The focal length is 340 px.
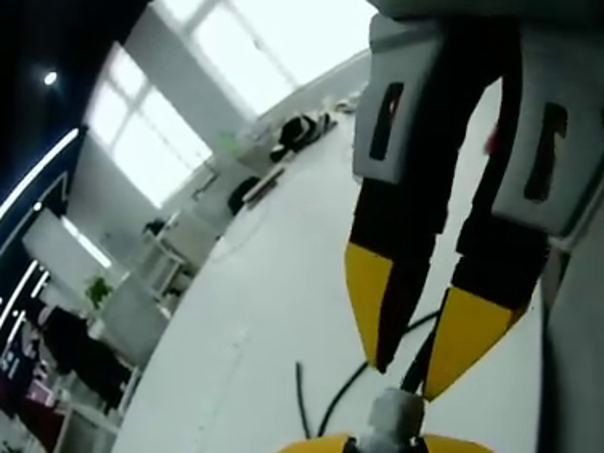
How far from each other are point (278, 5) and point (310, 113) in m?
1.172

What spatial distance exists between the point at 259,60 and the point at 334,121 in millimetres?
1234

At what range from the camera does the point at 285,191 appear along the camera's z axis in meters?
1.236

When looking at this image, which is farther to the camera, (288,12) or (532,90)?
(288,12)

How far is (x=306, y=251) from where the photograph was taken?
0.779 metres

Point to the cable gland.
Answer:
(386, 431)

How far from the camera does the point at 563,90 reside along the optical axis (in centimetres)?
5.9

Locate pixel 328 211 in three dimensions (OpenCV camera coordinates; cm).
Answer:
(6.6, -3.8, 85.4)

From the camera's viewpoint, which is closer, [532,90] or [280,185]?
[532,90]

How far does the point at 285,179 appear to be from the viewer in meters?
1.366

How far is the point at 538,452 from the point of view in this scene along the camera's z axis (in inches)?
7.78

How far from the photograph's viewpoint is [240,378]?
1.964 feet

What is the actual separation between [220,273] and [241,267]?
0.432 feet

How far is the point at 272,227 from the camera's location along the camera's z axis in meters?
1.054

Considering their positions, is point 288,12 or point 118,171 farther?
point 118,171

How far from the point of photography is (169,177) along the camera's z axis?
3571 mm

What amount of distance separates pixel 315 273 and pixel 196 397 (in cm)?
38.5

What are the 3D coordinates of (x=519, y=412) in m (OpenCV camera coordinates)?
(0.200, 0.173, 0.236)
